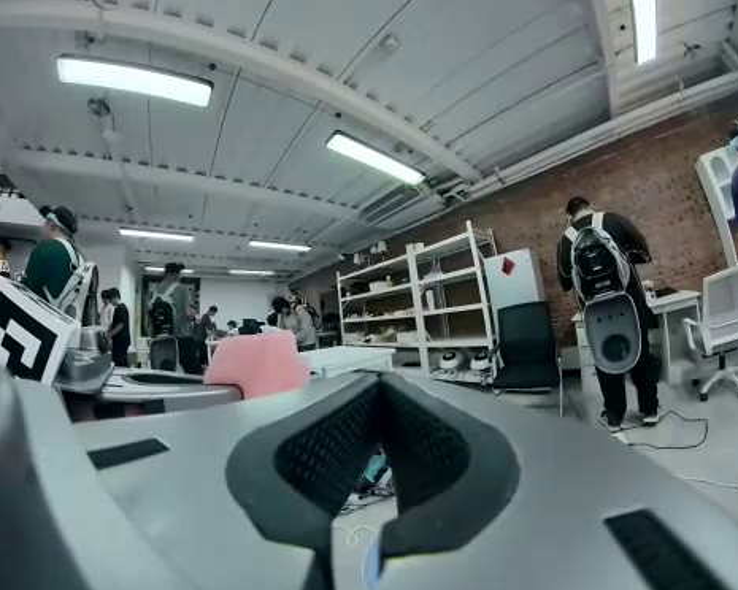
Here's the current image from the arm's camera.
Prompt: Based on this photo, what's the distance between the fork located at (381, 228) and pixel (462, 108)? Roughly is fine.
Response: not in view

